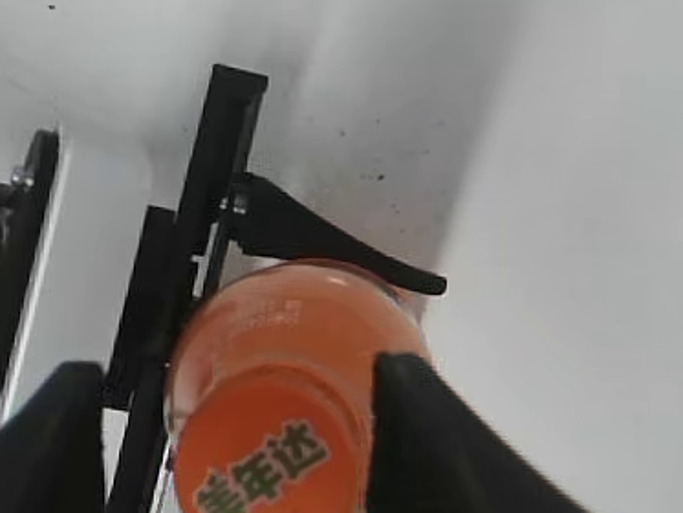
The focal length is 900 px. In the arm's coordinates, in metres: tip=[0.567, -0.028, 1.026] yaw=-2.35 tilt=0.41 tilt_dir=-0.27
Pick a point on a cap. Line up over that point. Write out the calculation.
Cap: at (266, 486)
Going straight down, the gripper lands at: (257, 399)
Gap right in the picture ≈ 0.001 m
Gap up in the picture ≈ -0.013 m
Picture right, in the arm's axes = (cos(yaw), sin(yaw)) = (cos(-2.35), sin(-2.35)) = (-0.703, -0.711)
Picture up, in the arm's axes = (-sin(yaw), cos(yaw)) = (0.711, -0.703)
Move = gap right · picture right + gap up · picture up = 0.001 · (-0.703, -0.711) + (-0.013) · (0.711, -0.703) = (-0.010, 0.008) m
Goal = tip + move = (0.567, -0.028) + (-0.010, 0.008) = (0.557, -0.020) m
Distance to move = √((-0.010)² + 0.008²) = 0.013 m
Lined up already (within 0.02 m)? 0.013 < 0.02, so yes
